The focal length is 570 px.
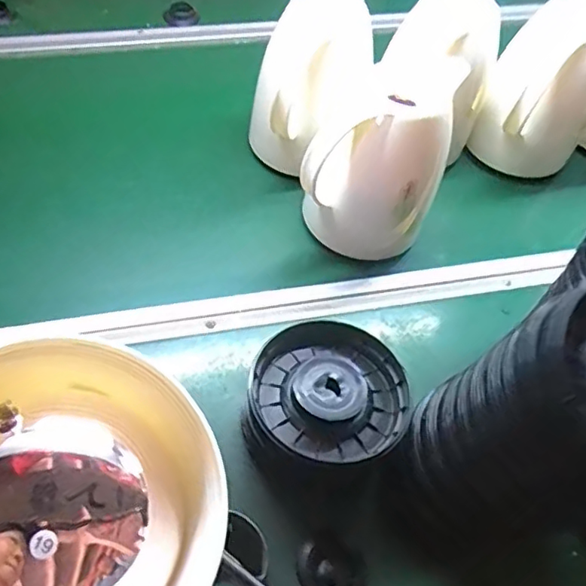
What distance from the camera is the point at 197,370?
23.56 inches

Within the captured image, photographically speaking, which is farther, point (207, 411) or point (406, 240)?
point (406, 240)

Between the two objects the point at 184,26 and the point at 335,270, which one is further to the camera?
the point at 184,26

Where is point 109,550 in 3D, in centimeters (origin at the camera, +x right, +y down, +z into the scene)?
(-9.4, 13.2, 28.3)

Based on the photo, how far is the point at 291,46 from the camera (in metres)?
0.66

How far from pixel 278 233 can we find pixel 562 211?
16.02 inches

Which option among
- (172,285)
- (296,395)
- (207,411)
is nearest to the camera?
(296,395)

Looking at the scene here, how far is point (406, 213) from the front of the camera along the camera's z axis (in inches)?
26.37

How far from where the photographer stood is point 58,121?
72.5 cm

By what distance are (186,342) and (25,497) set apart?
1.130 feet

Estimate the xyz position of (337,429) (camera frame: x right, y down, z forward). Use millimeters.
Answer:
(38, 120, 506)

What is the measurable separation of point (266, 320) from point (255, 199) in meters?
0.18

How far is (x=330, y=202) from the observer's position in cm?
64.0

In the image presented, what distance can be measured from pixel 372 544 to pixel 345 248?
0.33m

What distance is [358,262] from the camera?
2.388 ft

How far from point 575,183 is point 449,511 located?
1.747 feet

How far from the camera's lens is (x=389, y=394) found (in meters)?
0.54

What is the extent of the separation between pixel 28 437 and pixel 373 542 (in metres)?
0.37

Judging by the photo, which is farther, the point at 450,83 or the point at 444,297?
the point at 444,297

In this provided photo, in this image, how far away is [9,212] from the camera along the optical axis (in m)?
0.67

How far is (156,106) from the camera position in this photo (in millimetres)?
779

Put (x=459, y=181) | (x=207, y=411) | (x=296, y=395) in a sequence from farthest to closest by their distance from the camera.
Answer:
(x=459, y=181) > (x=207, y=411) > (x=296, y=395)

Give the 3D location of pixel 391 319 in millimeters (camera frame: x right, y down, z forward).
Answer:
(110, 31, 668)
